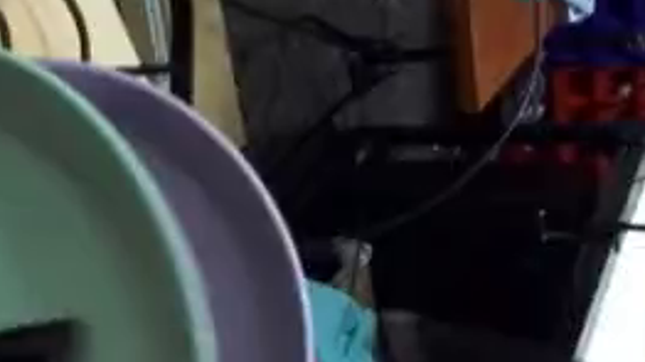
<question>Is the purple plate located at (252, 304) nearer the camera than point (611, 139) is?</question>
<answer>yes</answer>
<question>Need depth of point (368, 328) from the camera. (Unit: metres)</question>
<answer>2.188 metres</answer>
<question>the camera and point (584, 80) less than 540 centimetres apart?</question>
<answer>yes</answer>
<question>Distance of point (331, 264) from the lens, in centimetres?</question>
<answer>246.9 centimetres</answer>
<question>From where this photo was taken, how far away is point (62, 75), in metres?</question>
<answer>0.275 metres</answer>
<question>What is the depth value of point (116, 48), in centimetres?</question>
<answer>45.9 centimetres</answer>
